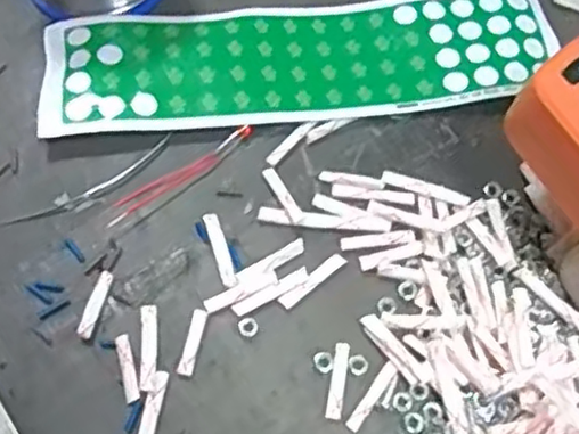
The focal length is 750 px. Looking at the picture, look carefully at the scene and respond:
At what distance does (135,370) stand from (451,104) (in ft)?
0.549

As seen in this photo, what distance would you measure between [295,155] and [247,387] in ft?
0.314

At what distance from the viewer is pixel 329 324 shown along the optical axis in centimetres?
27.4

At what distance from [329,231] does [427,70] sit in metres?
0.089

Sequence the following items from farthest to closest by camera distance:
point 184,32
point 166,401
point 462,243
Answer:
1. point 184,32
2. point 462,243
3. point 166,401

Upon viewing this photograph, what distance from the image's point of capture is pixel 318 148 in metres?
0.307

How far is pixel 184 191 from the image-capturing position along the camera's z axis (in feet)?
0.960

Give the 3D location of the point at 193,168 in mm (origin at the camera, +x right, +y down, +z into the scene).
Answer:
(-38, -20, 297)

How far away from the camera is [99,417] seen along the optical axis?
255 millimetres

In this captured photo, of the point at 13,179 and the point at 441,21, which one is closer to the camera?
the point at 13,179

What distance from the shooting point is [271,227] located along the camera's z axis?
11.35 inches

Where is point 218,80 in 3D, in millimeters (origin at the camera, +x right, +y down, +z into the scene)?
(-30, -57, 309)

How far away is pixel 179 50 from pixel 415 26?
0.346 ft

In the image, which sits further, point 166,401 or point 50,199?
point 50,199

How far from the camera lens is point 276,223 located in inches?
11.36

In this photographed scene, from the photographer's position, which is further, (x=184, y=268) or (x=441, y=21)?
(x=441, y=21)

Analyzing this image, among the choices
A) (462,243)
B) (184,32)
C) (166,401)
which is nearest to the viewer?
(166,401)

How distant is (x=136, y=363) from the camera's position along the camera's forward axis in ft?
0.853

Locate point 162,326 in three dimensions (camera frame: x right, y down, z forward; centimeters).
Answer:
(-4.6, 3.9, 26.9)

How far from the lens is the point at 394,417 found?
0.262 meters

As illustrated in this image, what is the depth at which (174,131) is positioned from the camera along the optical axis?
0.301m

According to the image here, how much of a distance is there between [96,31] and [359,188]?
0.132 meters

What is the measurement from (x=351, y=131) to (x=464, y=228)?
0.202 ft
